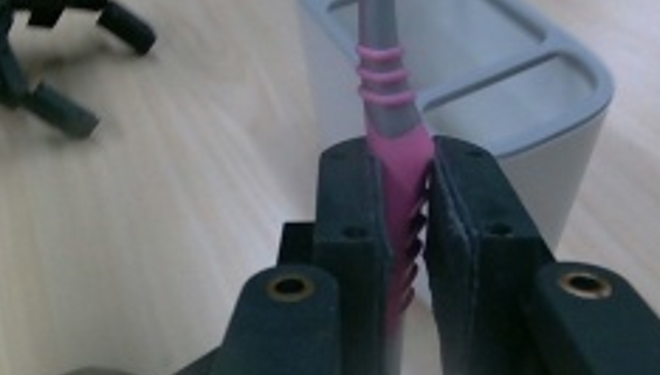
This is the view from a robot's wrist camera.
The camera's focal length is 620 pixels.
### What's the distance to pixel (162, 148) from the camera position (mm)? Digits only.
375

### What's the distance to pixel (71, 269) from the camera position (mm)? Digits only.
321

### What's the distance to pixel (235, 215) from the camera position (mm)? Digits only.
334

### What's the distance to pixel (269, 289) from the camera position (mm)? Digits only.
69

